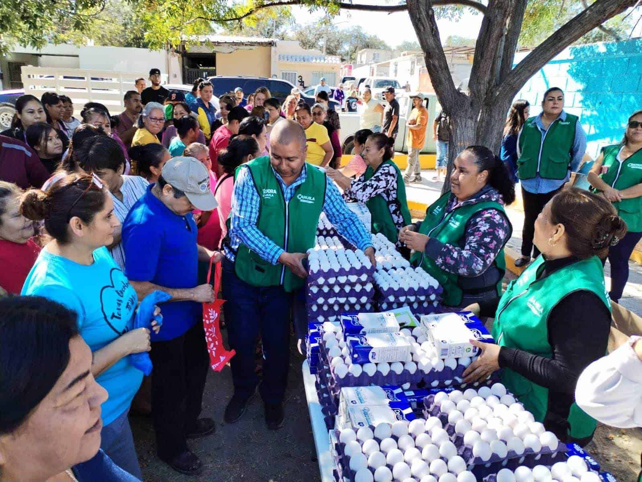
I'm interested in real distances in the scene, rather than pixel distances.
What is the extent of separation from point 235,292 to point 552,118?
16.2 ft

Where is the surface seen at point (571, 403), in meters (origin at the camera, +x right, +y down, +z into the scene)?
(1.18, 0.77, 2.10)

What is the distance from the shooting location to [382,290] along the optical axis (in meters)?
2.72

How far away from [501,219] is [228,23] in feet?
18.6

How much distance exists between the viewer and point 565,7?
9.91 metres

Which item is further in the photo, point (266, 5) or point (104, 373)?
point (266, 5)

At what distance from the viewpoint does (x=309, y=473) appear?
2.99 metres

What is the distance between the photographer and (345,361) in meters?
2.11

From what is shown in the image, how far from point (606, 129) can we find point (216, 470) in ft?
29.7

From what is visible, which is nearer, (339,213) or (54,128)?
(339,213)

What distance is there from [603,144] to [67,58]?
2925 cm

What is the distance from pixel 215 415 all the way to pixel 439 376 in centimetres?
209

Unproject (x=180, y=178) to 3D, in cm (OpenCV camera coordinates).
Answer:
(-77, -35, 245)

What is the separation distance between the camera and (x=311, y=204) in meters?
3.08

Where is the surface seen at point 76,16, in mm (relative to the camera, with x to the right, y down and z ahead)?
(-5033, -4623, 9195)

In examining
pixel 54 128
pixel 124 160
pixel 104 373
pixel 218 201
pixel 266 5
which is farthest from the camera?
pixel 266 5

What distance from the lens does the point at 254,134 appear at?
16.2ft

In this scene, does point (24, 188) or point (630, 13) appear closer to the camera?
point (24, 188)

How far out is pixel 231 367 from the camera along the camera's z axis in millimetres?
3434

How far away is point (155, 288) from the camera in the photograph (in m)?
2.57

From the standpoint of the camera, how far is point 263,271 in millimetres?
3070

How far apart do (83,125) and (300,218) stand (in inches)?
93.0

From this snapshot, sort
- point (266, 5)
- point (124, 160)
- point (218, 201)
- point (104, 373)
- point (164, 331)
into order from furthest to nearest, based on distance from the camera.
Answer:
point (266, 5) > point (218, 201) > point (124, 160) > point (164, 331) > point (104, 373)
